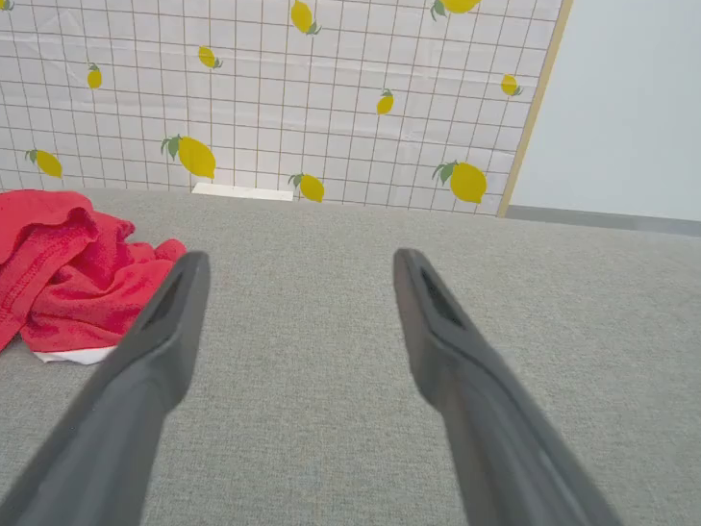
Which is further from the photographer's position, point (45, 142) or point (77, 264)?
point (45, 142)

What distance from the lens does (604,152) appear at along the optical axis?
1.173 meters

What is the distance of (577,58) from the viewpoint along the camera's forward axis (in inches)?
40.98

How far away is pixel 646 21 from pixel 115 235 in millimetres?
1151

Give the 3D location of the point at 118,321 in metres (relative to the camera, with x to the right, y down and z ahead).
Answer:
(-0.147, 0.037, 0.282)

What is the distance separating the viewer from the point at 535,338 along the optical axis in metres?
0.357

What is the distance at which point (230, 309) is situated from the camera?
336 millimetres

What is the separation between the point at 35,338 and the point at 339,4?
78.4cm

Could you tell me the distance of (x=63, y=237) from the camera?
0.277 m

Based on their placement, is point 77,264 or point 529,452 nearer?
point 529,452

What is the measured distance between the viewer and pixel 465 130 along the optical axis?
3.197 feet

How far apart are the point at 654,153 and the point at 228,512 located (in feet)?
4.224

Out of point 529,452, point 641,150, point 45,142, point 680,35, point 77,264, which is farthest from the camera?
point 641,150

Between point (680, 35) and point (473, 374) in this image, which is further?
point (680, 35)

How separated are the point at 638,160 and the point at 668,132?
0.083 m

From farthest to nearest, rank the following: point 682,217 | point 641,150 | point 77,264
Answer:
point 682,217
point 641,150
point 77,264

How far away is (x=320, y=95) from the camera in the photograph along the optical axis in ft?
3.006

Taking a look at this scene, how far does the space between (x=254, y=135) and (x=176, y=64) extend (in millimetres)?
207

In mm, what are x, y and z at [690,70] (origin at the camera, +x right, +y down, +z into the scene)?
(736, -420, 1076)

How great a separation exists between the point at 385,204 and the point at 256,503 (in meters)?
0.872

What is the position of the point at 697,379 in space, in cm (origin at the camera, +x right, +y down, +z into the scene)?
(23.2, 7.8, 34.8)

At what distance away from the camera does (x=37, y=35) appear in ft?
2.640

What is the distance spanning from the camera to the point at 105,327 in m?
0.280
